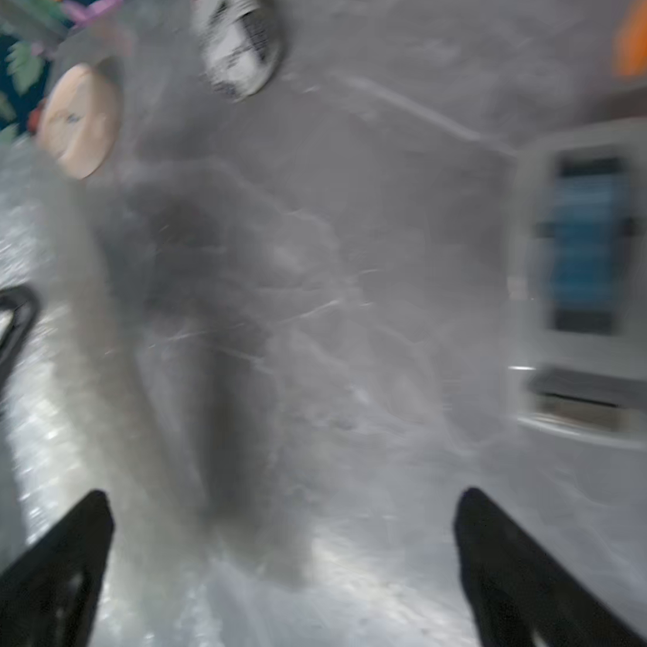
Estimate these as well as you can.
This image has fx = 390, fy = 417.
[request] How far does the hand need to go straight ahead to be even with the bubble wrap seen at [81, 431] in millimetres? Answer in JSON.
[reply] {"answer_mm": 83}
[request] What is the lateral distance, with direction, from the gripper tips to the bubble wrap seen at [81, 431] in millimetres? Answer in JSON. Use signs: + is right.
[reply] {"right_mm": -96}
